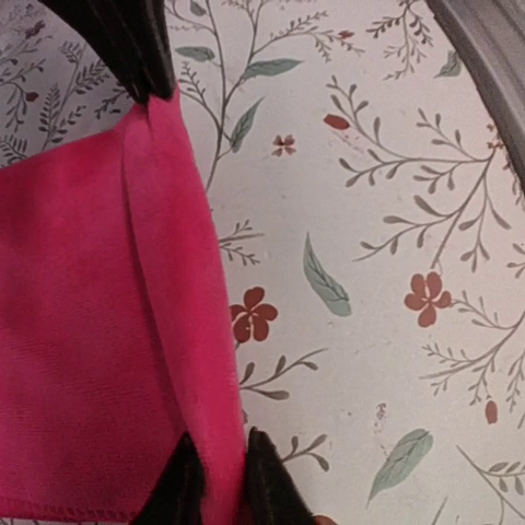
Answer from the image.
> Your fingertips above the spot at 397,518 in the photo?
Yes.
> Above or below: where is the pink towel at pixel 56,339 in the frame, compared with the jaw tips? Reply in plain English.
In the frame, the pink towel at pixel 56,339 is above the jaw tips.
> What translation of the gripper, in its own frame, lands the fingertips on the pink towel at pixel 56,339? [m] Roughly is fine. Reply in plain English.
I'd say 0.06 meters left, 0.00 meters up and 0.04 meters forward.
